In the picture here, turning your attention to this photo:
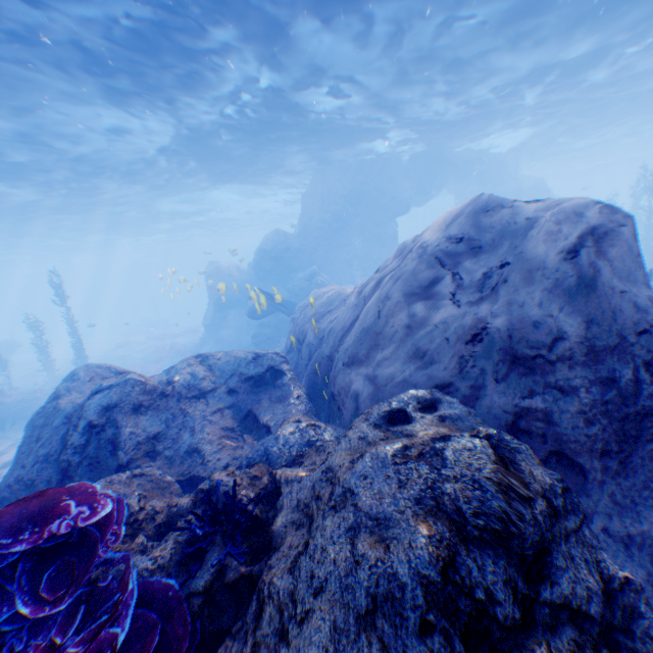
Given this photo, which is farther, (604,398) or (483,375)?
(483,375)

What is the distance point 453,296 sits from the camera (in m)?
4.29

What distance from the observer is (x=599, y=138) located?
105 ft

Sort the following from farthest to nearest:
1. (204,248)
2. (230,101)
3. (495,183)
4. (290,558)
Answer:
(204,248) > (495,183) > (230,101) > (290,558)

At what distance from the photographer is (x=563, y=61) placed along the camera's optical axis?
15781mm

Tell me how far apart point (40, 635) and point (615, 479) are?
14.5ft

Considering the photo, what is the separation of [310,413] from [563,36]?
1885 cm

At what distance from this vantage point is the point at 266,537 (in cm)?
246

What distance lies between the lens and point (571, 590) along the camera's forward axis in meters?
1.53

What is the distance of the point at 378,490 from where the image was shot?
2062 mm

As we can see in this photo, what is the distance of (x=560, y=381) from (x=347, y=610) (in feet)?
8.82

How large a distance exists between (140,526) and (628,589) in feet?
11.4

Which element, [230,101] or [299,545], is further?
[230,101]

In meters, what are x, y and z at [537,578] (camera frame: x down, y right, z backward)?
(1.23, 1.03, -1.59)

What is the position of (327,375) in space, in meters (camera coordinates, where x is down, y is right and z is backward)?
(0.96, 0.01, -6.34)

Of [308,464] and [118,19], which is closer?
[308,464]

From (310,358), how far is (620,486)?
6.31m

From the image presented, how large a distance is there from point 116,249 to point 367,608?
62.4m

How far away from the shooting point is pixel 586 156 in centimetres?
4009

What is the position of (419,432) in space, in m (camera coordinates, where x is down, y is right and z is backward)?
(0.86, 0.76, -2.66)

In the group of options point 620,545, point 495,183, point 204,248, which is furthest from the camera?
point 204,248

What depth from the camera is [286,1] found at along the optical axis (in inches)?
376

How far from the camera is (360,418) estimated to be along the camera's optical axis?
3184 mm
